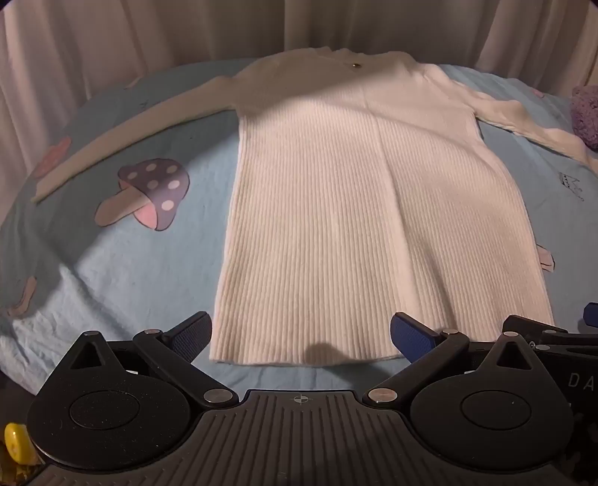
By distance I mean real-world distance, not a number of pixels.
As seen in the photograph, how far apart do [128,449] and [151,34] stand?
743mm

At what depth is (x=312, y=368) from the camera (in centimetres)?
18.9

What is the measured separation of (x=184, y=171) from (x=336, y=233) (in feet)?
0.673

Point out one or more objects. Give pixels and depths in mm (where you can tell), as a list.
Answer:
- bed sheet [123, 269]: 248 mm
- curtain [113, 33]

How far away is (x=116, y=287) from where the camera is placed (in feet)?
0.780

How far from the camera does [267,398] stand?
0.062m

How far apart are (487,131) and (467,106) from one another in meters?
0.054

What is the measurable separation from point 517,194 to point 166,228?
1.274 feet

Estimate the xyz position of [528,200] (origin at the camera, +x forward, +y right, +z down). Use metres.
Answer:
(0.256, 0.285, -0.059)

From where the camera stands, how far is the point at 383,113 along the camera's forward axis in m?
0.334

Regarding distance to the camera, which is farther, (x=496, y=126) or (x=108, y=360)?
(x=496, y=126)

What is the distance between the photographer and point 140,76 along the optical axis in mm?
523

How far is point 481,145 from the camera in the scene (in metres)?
0.292

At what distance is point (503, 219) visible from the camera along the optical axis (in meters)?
0.239

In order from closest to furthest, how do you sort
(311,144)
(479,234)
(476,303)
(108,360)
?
1. (108,360)
2. (476,303)
3. (479,234)
4. (311,144)

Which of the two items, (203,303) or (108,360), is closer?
(108,360)

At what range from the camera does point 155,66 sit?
51.8 centimetres

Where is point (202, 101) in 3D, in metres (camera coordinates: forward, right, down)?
(0.386, -0.156, -0.236)
